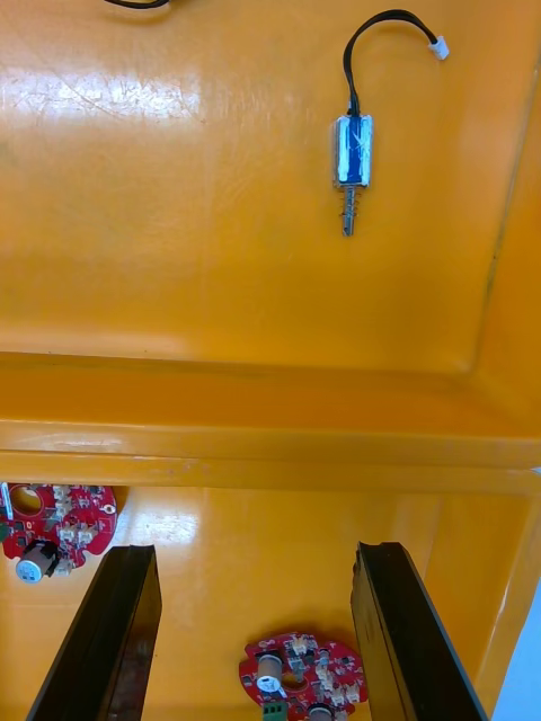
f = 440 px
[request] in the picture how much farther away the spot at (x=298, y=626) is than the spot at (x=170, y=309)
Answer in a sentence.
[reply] From the camera, the spot at (x=298, y=626) is more distant than the spot at (x=170, y=309) by 0.070 metres.
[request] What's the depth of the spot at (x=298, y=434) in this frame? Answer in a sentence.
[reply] The estimated depth of the spot at (x=298, y=434) from the camera is 0.185 metres.
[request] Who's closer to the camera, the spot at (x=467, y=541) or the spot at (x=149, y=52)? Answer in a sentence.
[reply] Of the two, the spot at (x=467, y=541) and the spot at (x=149, y=52), the one nearest the camera is the spot at (x=149, y=52).
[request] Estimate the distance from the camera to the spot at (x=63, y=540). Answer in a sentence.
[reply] The photo places the spot at (x=63, y=540) at a depth of 0.255 metres.
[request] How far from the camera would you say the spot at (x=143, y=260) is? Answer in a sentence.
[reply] In camera coordinates, the spot at (x=143, y=260) has a depth of 0.224 metres.
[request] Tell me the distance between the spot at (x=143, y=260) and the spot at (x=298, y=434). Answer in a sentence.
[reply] A straight line from the spot at (x=143, y=260) to the spot at (x=298, y=434) would be 0.116 metres long.
